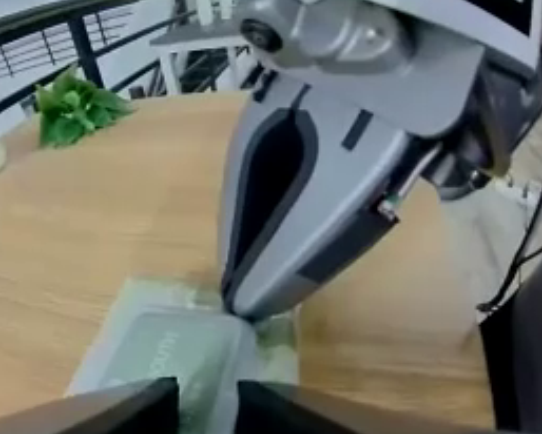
How far does the point at 319,270 lie from the point of view of this shot?
A. 5 inches
B. 21 inches
C. 10 inches
A
Which is closer to where the photo was taken from, the point at 266,369 or the point at 60,397?
A. the point at 60,397
B. the point at 266,369
B
is the point at 374,382 more distant from the lens than the point at 235,102
A. No
B. Yes
A
How far into the scene is the point at 62,380, counting from the camera?
A. 7 inches
B. 4 inches
A
I want to know how far the point at 83,283 is from the camera.
A. 9 inches
B. 5 inches
C. 16 inches
D. 3 inches
A
